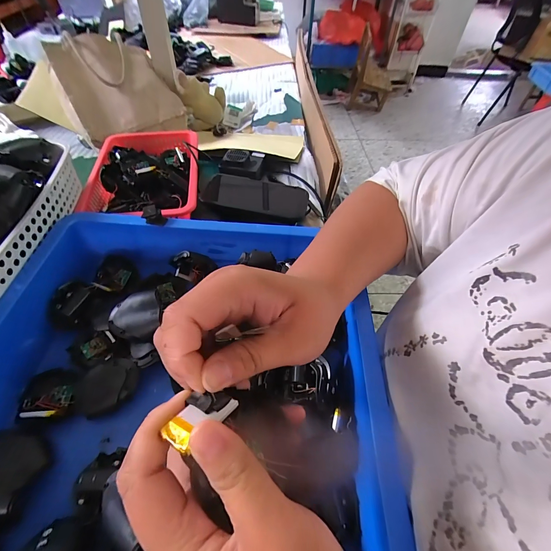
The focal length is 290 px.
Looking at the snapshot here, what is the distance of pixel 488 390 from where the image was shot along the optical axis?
19.1 centimetres

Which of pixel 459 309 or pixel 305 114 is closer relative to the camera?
pixel 459 309

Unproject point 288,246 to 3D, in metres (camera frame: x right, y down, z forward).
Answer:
(0.017, -0.039, 0.391)

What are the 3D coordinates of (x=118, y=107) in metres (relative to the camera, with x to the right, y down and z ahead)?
(-0.309, -0.330, 0.572)

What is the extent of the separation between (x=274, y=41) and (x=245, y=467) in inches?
62.39

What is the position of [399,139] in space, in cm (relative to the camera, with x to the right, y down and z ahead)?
(101.6, -111.1, 237.6)

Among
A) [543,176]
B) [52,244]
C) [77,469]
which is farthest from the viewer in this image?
[52,244]

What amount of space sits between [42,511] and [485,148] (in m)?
0.470

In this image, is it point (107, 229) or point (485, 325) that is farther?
point (107, 229)

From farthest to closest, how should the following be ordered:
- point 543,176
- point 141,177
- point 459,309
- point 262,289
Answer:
point 141,177, point 459,309, point 543,176, point 262,289

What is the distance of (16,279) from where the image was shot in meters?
0.308

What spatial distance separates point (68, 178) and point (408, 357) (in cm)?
47.6

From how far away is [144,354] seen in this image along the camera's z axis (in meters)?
0.316

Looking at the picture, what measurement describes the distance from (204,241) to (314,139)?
0.508 meters

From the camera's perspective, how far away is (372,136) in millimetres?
2347

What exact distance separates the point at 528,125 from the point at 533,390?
18.4cm

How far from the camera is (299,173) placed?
0.570m

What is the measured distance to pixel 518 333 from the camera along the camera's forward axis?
177mm

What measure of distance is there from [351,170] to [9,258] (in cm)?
198.5

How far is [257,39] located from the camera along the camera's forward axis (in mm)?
1217

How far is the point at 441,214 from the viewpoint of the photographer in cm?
26.2

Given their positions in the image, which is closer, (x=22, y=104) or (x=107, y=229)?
(x=107, y=229)

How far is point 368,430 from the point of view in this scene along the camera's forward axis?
26.5 centimetres
